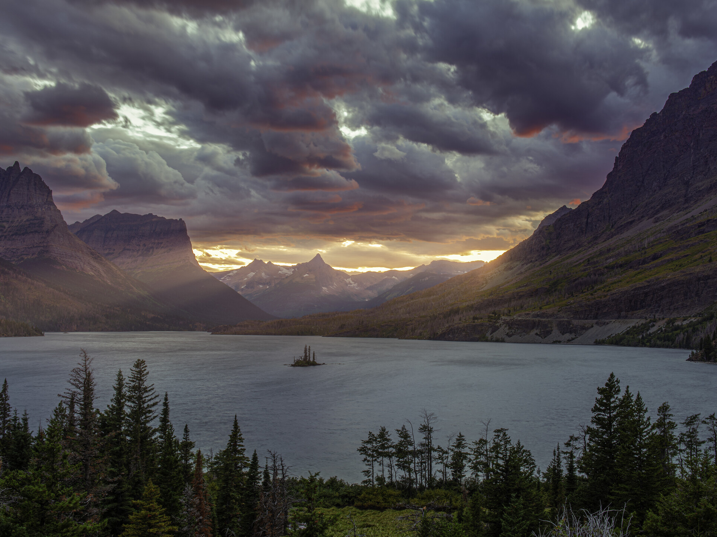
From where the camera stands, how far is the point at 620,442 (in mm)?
41048

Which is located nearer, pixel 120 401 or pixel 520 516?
pixel 520 516

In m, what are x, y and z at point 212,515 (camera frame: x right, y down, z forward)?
(-13.09, 22.09, 41.07)

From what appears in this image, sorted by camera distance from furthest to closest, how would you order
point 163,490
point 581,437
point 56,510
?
point 581,437 > point 163,490 > point 56,510

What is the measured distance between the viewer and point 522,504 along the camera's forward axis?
1326 inches

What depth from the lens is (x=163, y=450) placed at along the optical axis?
5041 cm

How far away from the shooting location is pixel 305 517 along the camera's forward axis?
89.0ft

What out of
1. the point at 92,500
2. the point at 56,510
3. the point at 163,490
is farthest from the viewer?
the point at 163,490

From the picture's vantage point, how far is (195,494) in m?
37.9

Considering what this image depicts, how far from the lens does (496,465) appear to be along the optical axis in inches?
1515

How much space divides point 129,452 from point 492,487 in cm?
3622

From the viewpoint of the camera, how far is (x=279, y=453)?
7344 cm

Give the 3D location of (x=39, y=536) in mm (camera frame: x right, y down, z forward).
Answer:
(-13929, 11739, 19805)

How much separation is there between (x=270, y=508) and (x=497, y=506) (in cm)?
1785

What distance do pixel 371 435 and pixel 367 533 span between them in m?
25.6

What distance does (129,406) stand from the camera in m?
57.3

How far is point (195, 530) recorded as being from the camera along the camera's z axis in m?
33.3

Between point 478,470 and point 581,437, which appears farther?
point 581,437

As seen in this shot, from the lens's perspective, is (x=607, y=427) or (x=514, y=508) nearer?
(x=514, y=508)

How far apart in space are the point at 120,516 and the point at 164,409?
26.4 meters

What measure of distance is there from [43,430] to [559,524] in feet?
261

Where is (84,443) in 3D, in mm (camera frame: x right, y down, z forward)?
(-20137, 12867, 33423)

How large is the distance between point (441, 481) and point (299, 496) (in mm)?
26817
